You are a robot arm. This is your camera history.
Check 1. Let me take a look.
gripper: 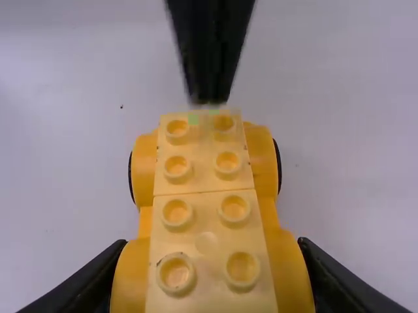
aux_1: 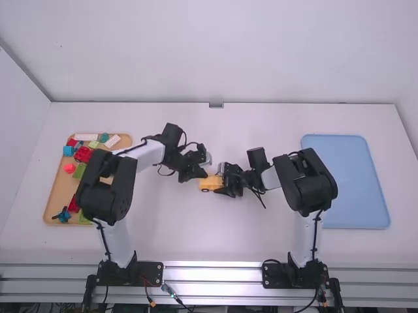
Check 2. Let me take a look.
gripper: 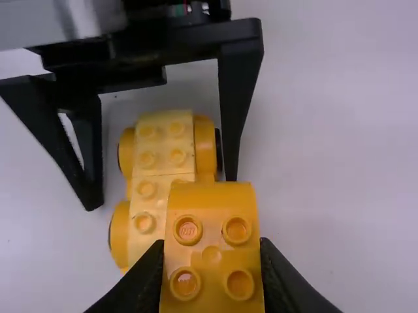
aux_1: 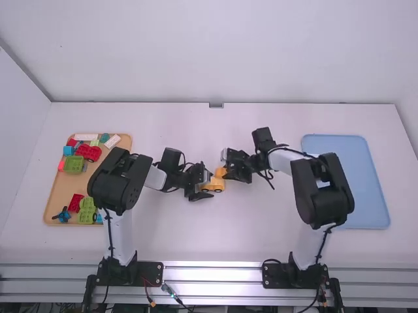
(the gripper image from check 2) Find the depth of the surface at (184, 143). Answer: 134 mm
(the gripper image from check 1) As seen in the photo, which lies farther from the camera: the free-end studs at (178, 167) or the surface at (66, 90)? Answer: the surface at (66, 90)
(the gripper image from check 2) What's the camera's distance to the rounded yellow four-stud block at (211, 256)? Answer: 81 mm
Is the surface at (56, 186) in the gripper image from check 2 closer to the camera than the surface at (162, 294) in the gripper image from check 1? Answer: nope
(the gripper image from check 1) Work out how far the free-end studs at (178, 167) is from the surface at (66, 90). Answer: 130 mm
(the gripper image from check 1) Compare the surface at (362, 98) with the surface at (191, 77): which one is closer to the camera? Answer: the surface at (191, 77)
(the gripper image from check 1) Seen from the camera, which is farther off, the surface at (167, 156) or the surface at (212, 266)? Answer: the surface at (167, 156)
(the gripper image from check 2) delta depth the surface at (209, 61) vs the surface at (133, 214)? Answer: 88 mm
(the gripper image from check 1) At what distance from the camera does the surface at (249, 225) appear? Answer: 71 mm
